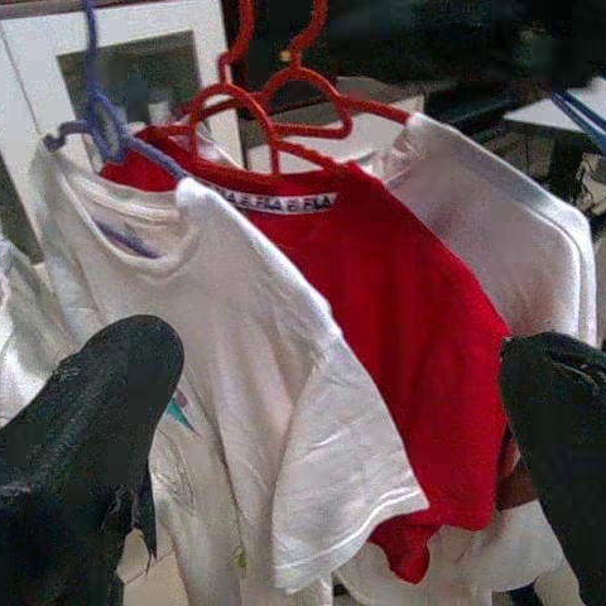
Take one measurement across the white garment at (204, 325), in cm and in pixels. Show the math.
Real span ≈ 30.4 cm
Endpoints: (103, 180), (359, 545)
Span in the image = sqrt((359 - 103)^2 + (545 - 180)^2) = 446 px
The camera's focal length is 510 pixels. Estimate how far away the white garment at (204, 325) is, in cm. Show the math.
Depth = focal length * real span / span in the image = 510 * 30.4 / 446 = 34.8 cm
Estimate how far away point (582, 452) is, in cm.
7.4
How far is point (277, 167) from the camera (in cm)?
34.0
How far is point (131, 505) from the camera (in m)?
0.078
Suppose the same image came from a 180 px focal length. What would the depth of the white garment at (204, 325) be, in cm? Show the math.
Depth = focal length * real span / span in the image = 180 * 30.4 / 446 = 12.3 cm
